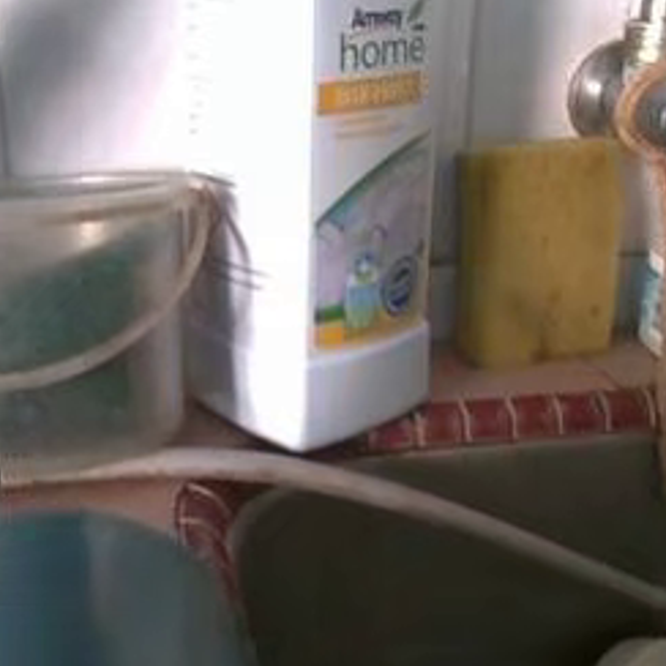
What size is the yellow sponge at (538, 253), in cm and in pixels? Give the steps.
Physical size ≈ 9.2 cm
Edge pixels: (537, 362), (541, 144)
Apparent size = sqrt((541 - 537)^2 + (362 - 144)^2) = 218 px
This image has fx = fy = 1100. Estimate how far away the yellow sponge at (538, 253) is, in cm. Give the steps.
Distance from the camera = focal length * physical size / apparent size = 1100 * 9.2 / 218 = 46.4 cm
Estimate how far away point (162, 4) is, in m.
0.427
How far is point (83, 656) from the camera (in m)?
0.174
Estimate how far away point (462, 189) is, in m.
0.449
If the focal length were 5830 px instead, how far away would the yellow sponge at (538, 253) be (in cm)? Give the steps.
Distance from the camera = focal length * physical size / apparent size = 5830 * 9.2 / 218 = 246.0 cm
